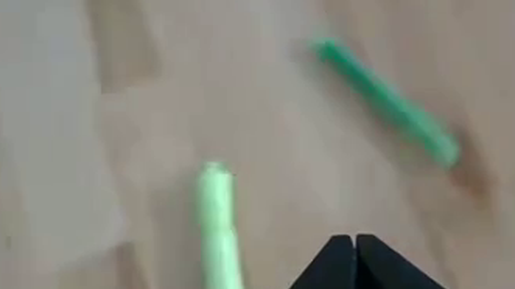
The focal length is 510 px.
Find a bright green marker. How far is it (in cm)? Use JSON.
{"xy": [391, 104], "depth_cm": 23.4}
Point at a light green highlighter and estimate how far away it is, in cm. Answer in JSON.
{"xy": [215, 184], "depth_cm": 21.5}
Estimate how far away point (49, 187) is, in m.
0.230
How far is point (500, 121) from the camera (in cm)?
23.7
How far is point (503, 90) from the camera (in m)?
0.239
